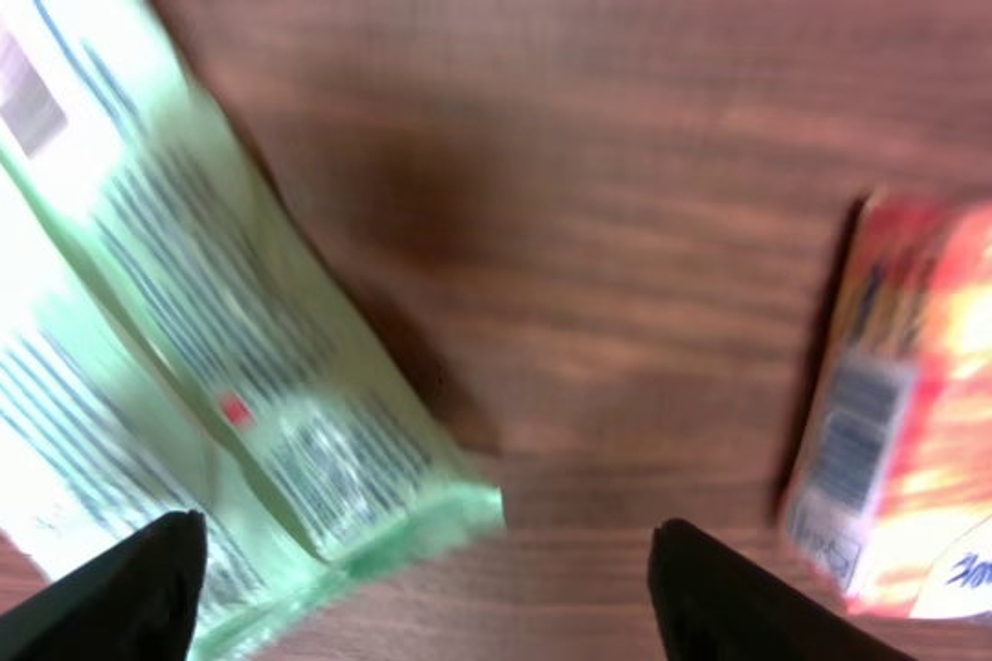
Query: which is closer to the gripper fingertips, the barcode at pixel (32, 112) or the green packet?
[1] the green packet
[2] the barcode
Result: [1] the green packet
Query: which way does the barcode move in the image to get to the orange package, up or down?
[1] up
[2] down
Result: [2] down
Query: From the camera's view, to reach the green packet, which way must the orange package travel horizontally?
[1] right
[2] left
Result: [2] left
